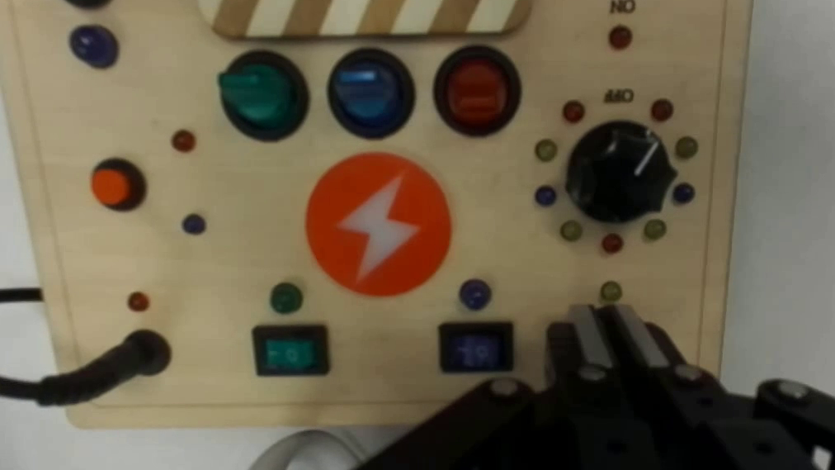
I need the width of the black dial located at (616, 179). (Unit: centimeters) Probably around 2.6 centimeters.
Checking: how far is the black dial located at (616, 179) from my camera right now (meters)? Close to 0.148 meters.
